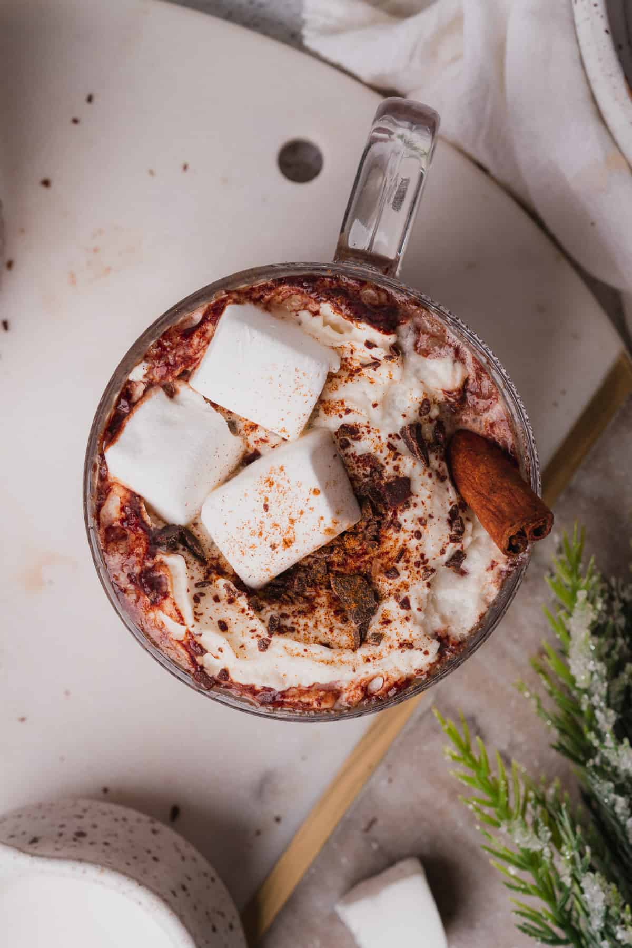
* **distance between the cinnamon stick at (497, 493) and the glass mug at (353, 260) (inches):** 2
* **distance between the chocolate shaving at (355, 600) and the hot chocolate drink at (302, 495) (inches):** 1
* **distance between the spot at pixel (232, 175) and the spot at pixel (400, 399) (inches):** 3
